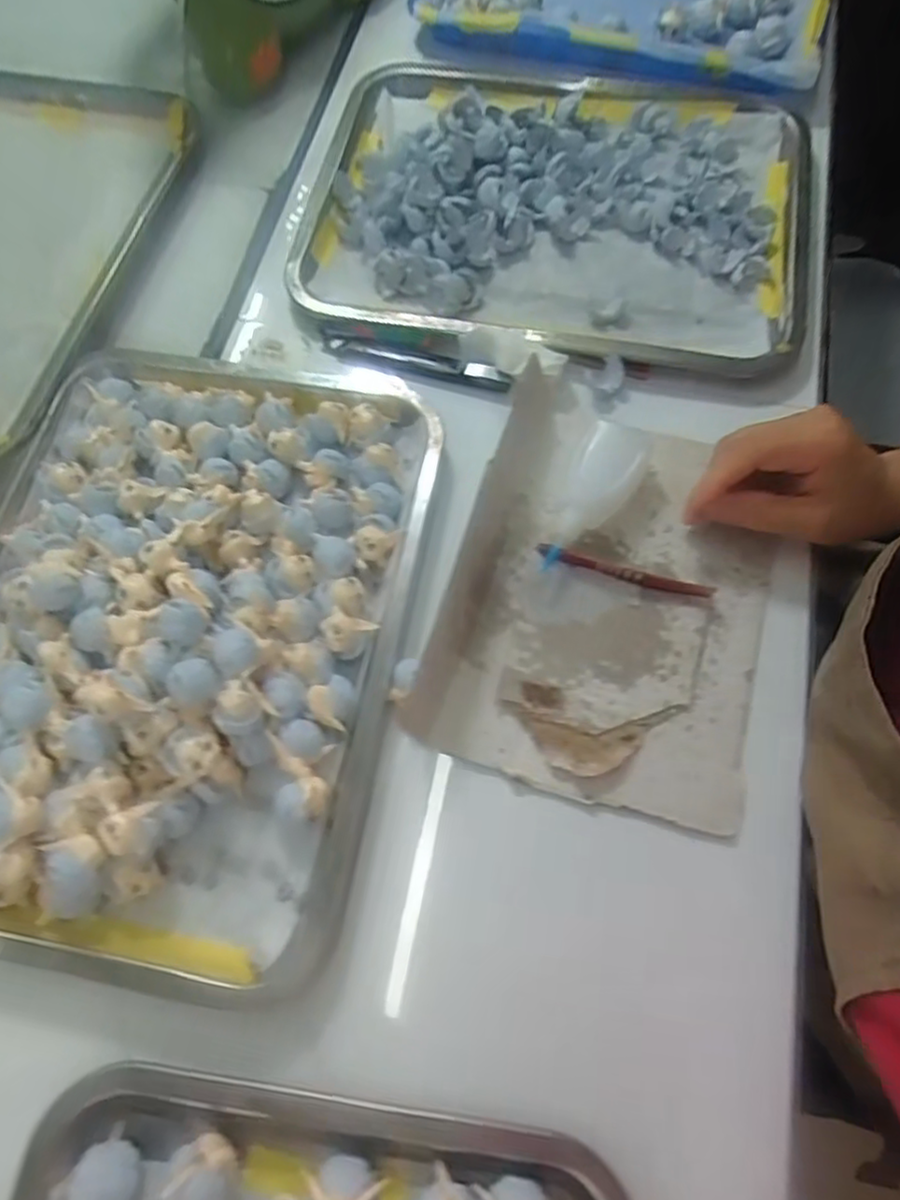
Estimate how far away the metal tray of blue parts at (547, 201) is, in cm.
48.1
